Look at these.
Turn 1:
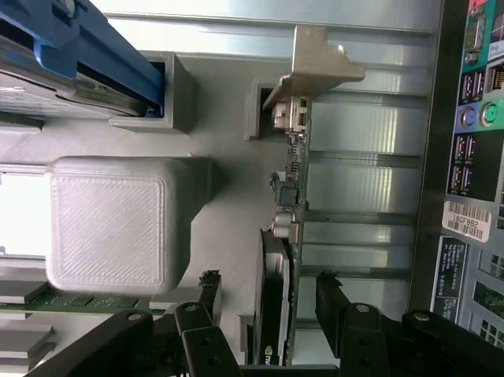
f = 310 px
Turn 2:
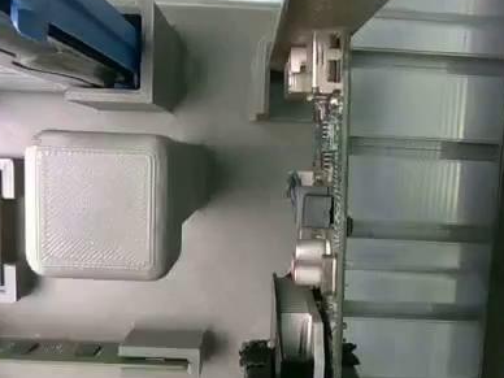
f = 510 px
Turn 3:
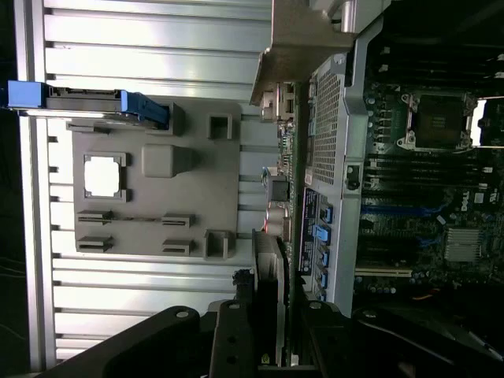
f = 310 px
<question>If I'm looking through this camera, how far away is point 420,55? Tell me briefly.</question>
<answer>Its depth is about 38 centimetres.</answer>
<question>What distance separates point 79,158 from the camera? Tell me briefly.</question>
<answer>Close to 40 centimetres.</answer>
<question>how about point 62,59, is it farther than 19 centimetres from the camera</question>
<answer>yes</answer>
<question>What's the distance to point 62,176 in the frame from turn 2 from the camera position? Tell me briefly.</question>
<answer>About 10 centimetres.</answer>
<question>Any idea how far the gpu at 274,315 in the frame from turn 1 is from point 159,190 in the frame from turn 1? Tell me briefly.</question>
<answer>Best guess: 9 centimetres.</answer>
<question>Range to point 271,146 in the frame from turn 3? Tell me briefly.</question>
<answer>Point 271,146 in the frame from turn 3 sits about 41 centimetres away.</answer>
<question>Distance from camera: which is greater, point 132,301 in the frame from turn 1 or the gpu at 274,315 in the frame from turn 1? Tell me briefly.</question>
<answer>The farther one is point 132,301 in the frame from turn 1.</answer>
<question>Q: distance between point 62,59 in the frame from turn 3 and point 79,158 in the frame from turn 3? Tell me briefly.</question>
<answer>It comes to 13 centimetres.</answer>
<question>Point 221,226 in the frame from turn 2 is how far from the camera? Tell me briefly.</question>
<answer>About 24 centimetres from the camera.</answer>
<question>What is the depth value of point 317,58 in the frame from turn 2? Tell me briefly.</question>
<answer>Roughly 13 centimetres from the viewpoint.</answer>
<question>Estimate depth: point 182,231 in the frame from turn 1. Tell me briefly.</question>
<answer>Estimated at 7 centimetres.</answer>
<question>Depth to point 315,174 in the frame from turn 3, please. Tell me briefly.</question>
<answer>Somewhere near 35 centimetres.</answer>
